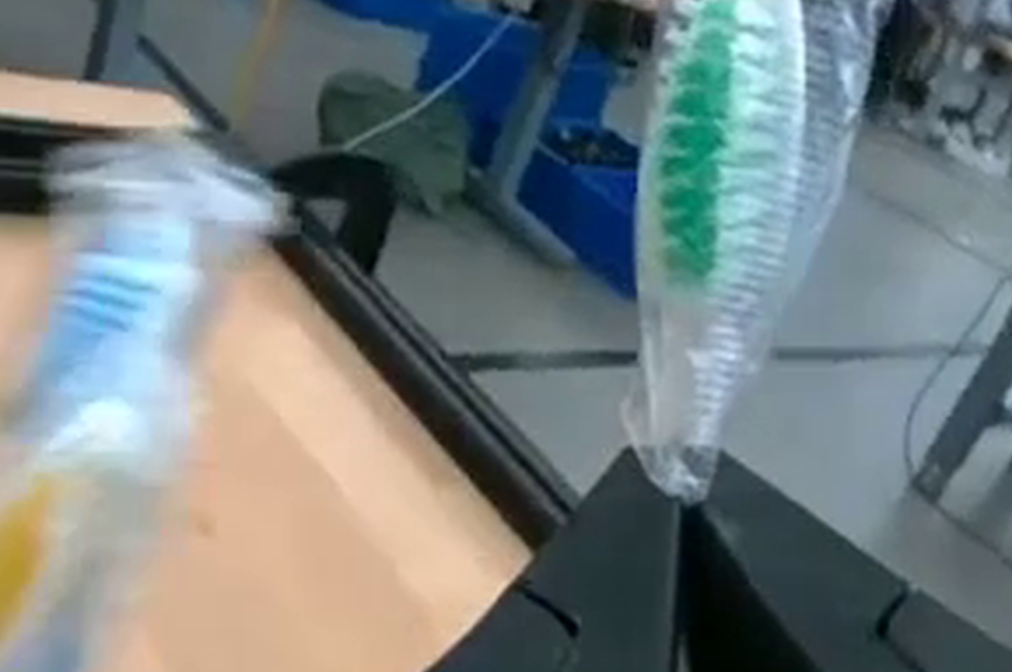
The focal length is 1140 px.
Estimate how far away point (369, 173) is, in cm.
65.3
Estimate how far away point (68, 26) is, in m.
3.080
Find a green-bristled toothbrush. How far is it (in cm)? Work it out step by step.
Location: (719, 166)
Endpoints: (638, 220), (792, 229)
Size in pixels = √((792 - 638)² + (229 - 220)²) = 154 px
Actual size ≈ 1.3 cm
Distance from the camera = focal length · actual size / size in pixels = 1140 · 1.3 / 154 = 9.6 cm
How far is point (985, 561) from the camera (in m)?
2.506
